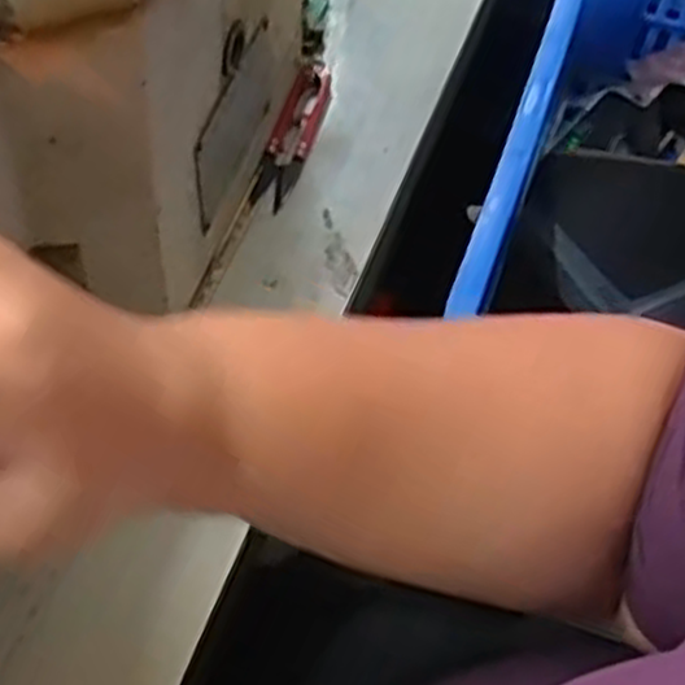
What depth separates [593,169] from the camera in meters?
0.618

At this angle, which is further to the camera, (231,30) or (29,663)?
(231,30)

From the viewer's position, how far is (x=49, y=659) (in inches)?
15.11

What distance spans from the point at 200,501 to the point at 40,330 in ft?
0.254

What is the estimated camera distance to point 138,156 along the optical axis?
39.5cm

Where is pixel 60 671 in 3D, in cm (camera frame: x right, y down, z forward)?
(-11.2, 13.1, 38.5)

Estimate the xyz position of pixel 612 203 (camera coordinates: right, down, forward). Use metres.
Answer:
(0.158, -0.081, 0.630)

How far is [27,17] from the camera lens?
32.9cm

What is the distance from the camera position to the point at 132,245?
1.393 ft

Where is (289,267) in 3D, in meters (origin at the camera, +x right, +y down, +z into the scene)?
(-0.028, -0.037, 0.516)

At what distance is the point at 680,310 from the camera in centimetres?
67.2

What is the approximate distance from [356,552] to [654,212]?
38.7 cm

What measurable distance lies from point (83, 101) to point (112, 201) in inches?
2.05

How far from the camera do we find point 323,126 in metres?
0.577

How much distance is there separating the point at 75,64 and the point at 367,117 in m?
0.255

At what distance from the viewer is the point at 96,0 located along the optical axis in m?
0.334

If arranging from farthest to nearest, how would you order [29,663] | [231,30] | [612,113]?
1. [612,113]
2. [231,30]
3. [29,663]

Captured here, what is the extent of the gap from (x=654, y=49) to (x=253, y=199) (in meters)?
0.408

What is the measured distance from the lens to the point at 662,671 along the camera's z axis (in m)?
0.255

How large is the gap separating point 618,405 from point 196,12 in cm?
21.8

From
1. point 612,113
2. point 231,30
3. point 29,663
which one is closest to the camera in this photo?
point 29,663
